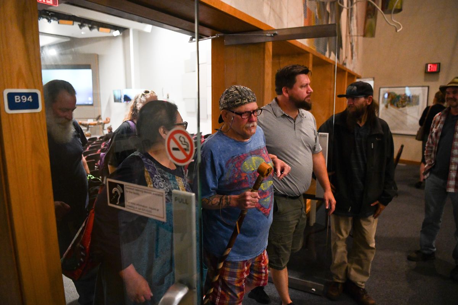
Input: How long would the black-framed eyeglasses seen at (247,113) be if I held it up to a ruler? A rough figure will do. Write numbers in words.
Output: Fifteen centimetres.
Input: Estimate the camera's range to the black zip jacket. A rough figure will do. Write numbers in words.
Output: Two hundred thirty-four centimetres.
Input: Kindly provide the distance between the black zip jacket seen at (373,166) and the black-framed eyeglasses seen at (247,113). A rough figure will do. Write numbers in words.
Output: One hundred two centimetres.
